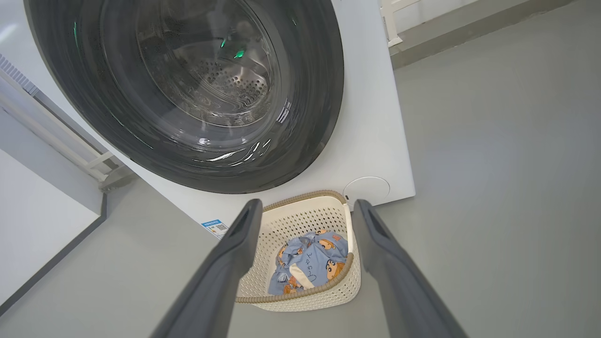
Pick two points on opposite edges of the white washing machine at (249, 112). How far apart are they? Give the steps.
Real size ≈ 58.6 cm
Opposite edges: (65, 112), (400, 112)
Size in pixels = 400 - 65 = 335 px
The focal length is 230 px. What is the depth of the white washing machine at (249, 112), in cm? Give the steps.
Distance from the camera = focal length · real size / size in pixels = 230 · 58.6 / 335 = 40.2 cm
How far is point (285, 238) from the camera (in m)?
0.611
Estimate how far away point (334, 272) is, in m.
0.436
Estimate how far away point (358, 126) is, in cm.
41.4
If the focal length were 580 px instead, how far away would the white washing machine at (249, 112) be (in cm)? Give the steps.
Distance from the camera = focal length · real size / size in pixels = 580 · 58.6 / 335 = 101.5 cm
